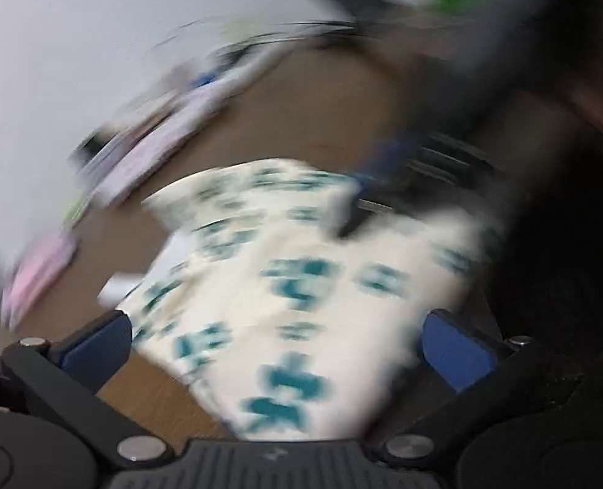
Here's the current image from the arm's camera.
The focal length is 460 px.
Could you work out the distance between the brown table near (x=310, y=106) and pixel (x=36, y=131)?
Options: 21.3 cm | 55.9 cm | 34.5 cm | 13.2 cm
55.9 cm
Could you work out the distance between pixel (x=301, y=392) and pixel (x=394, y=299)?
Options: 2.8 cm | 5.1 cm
5.1 cm
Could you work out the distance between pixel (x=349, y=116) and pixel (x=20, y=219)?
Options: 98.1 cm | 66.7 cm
66.7 cm
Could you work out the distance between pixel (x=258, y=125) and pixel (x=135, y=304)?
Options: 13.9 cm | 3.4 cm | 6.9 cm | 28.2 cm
28.2 cm
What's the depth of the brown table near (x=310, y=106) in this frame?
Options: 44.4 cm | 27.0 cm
44.4 cm
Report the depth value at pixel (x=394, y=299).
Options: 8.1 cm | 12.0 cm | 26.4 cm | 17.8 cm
17.8 cm
